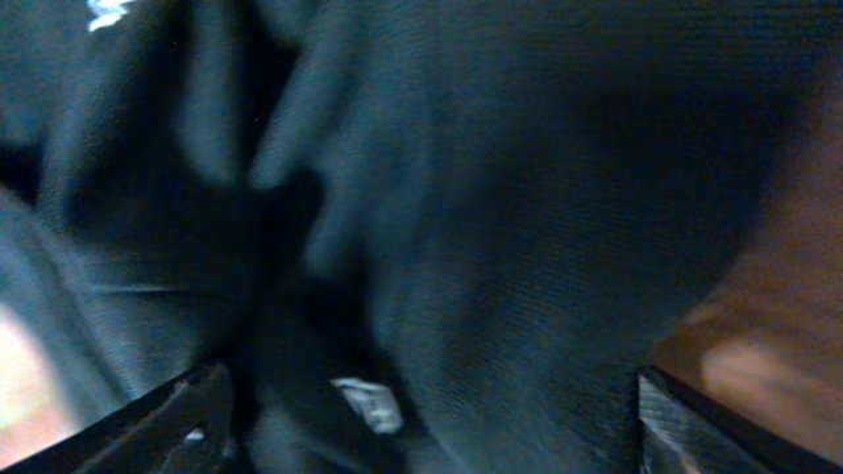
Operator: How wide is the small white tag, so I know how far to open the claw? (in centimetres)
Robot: about 1.0 centimeters
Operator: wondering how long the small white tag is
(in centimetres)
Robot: about 1.9 centimeters
